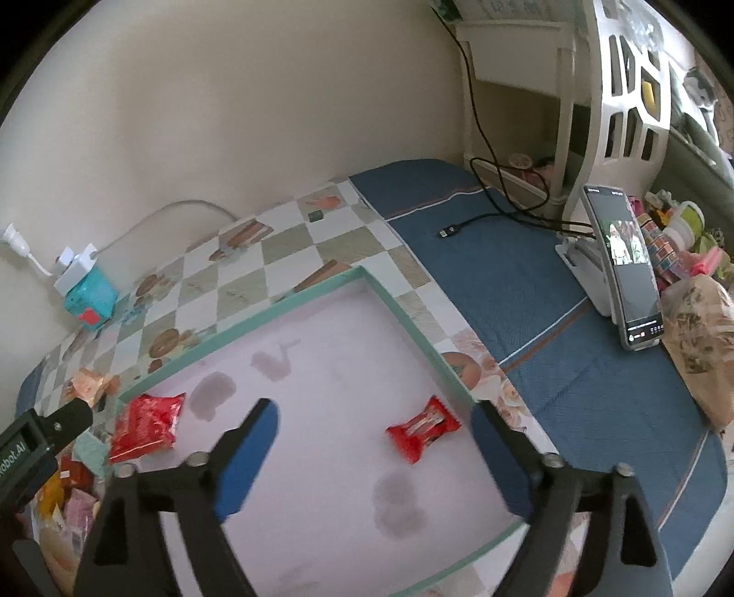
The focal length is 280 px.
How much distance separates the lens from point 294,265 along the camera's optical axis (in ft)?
1.01

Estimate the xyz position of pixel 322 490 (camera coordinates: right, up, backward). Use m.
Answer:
(-0.033, -0.111, -0.163)

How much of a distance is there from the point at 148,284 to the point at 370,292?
0.38 m

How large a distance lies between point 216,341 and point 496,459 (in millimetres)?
231

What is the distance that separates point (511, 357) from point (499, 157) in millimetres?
506

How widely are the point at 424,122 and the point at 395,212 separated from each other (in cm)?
23.8

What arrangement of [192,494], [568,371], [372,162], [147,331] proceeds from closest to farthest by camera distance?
1. [192,494]
2. [568,371]
3. [147,331]
4. [372,162]

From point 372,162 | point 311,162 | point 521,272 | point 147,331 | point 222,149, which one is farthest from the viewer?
point 372,162

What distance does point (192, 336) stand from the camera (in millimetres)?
267

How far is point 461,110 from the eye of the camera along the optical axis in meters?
0.41

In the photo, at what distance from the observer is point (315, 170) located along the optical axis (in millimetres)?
412

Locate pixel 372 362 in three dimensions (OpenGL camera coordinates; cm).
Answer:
(0.0, -3.0, -21.7)

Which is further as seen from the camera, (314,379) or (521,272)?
(521,272)

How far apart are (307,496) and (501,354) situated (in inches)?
7.02

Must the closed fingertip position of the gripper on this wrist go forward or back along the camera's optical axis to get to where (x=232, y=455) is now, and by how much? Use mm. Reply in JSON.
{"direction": "back", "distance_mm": 61}

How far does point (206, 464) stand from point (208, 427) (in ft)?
0.56

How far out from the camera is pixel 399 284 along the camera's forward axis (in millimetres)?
266

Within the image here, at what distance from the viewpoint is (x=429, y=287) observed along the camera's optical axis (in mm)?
258

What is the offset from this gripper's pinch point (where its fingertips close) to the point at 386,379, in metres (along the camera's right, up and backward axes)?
(0.009, -0.004, -0.077)

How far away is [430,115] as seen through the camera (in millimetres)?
402

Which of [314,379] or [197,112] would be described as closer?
[314,379]

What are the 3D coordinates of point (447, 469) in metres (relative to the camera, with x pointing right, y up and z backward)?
(0.048, -0.093, -0.160)

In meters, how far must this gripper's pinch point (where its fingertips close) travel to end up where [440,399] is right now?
0.08

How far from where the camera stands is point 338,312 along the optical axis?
0.25 m

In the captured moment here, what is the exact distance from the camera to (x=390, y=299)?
22.4 cm

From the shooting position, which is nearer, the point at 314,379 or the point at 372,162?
the point at 314,379

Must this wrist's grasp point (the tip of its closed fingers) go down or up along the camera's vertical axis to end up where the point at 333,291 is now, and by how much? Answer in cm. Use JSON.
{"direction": "up", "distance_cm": 6.5}
